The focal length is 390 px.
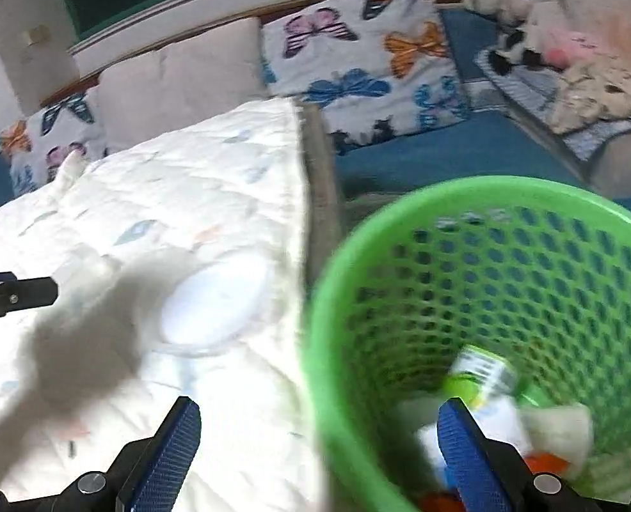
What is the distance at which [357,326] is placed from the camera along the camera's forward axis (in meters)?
0.24

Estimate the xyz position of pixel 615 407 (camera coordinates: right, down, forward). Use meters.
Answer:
(0.256, 0.120, 0.244)

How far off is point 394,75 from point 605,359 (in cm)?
99.4

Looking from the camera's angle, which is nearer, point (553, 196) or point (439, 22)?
point (553, 196)

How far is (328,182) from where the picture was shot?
1.224 feet

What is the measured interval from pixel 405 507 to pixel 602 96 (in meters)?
0.86

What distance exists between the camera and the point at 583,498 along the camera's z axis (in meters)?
0.06

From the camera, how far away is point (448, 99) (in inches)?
43.01

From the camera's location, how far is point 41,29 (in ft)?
4.61

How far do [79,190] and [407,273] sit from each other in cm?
50.5

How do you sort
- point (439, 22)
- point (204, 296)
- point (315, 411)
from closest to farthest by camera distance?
point (315, 411) < point (204, 296) < point (439, 22)

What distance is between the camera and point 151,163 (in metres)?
0.50

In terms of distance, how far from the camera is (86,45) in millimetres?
1674

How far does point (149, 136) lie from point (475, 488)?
1.29 metres

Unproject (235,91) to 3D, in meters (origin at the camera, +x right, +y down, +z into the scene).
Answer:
(-0.238, -0.501, 1.099)

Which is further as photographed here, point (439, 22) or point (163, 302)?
point (439, 22)

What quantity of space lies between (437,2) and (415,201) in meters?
1.17

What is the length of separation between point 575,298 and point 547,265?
4.0cm

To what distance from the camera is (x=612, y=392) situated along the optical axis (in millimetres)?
253

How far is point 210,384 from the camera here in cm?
20.1

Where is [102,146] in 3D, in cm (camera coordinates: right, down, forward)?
(-74.0, -40.1, 120.2)

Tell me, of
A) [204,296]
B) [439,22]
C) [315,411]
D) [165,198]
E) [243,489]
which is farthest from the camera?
[439,22]
